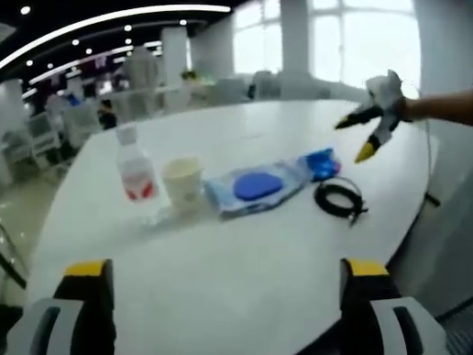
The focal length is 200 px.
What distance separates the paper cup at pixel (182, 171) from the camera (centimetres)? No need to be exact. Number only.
32
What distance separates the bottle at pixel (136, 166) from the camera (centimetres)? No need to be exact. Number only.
27
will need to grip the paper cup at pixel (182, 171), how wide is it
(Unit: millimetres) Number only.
61
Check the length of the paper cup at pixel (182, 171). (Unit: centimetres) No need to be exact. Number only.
10
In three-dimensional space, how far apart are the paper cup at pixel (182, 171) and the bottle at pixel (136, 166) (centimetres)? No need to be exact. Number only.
8
